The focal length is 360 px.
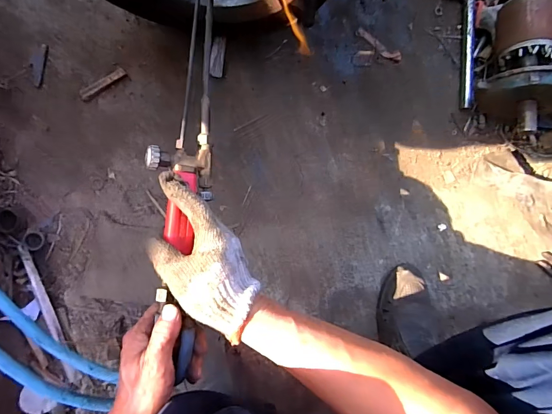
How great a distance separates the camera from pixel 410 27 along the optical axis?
0.723 m

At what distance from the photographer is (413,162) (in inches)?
28.34

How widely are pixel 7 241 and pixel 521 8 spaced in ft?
3.203

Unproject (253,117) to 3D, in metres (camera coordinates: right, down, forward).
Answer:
(-0.042, -0.168, 0.671)

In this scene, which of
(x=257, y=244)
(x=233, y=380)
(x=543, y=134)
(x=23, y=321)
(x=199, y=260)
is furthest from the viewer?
(x=543, y=134)

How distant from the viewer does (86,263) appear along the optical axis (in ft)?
2.005

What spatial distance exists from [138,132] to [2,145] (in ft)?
0.741

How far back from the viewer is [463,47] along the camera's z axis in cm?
72.8

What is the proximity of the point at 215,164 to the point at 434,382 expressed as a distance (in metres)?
0.471

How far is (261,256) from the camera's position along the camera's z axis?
658 millimetres

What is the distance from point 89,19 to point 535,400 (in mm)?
792

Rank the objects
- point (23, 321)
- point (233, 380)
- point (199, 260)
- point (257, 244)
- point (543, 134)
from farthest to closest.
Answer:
point (543, 134)
point (257, 244)
point (233, 380)
point (23, 321)
point (199, 260)

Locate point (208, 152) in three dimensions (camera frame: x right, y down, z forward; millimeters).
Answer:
(-79, -63, 417)

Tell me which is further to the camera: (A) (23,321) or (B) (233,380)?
(B) (233,380)

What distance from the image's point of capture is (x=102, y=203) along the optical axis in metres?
0.623

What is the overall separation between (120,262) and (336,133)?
0.455 metres

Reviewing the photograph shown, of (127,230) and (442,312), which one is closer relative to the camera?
(127,230)

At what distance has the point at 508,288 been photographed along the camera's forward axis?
2.382 ft

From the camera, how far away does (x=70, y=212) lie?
616mm

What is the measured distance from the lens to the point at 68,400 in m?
0.459

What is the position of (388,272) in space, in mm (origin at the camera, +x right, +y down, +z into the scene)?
(205, 118, 675)

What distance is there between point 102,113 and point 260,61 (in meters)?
0.298

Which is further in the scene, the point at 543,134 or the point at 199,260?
the point at 543,134
